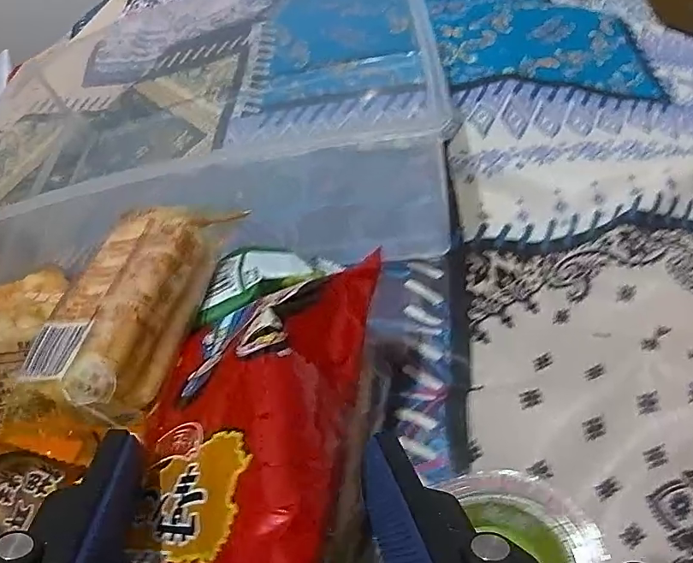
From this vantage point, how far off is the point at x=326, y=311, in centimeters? I'd estimate 13.2 cm.
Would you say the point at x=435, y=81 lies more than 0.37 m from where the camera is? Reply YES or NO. NO
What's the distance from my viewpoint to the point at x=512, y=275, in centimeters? Approximately 20.0 cm.
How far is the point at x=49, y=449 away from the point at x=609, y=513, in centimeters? Looks like 16.2 cm.
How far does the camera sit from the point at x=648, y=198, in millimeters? The point at x=648, y=198 sits about 192 mm away.
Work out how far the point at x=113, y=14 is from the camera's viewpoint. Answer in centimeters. It's 46.1 cm away.
